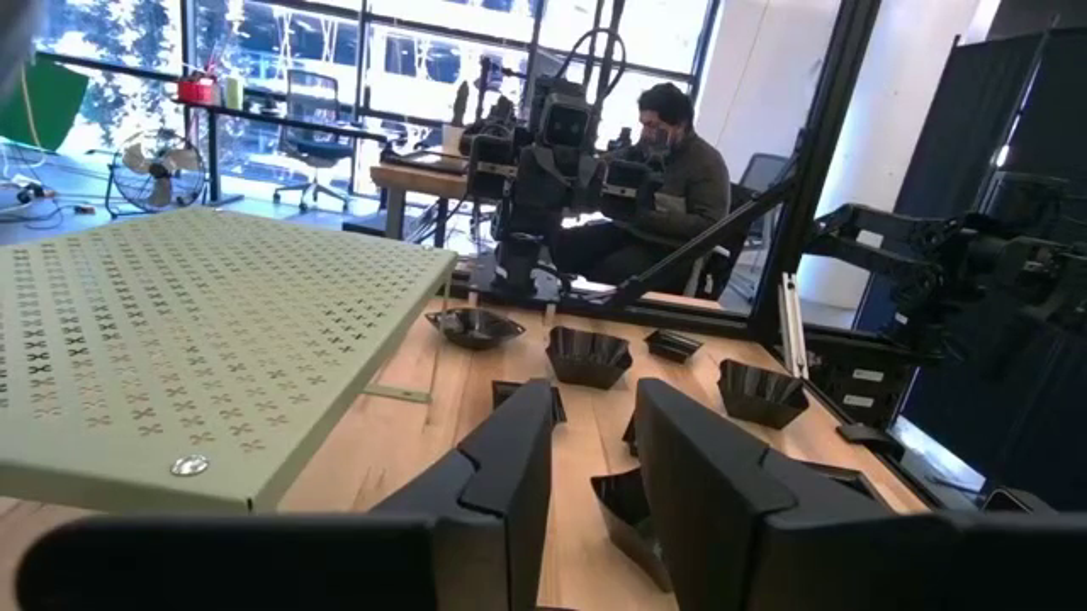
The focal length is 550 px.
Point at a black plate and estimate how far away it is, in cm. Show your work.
Location: (478, 330)
Edges: (439, 329), (523, 329)
Size in the image = 523 - 439 = 84 px
Physical size: about 9.4 cm
Depth = focal length * physical size / size in the image = 550 * 9.4 / 84 = 61.5 cm
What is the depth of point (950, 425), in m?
2.43
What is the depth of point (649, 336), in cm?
71.0
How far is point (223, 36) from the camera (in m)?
3.88
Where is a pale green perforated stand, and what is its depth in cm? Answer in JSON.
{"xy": [206, 323], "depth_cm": 24.7}
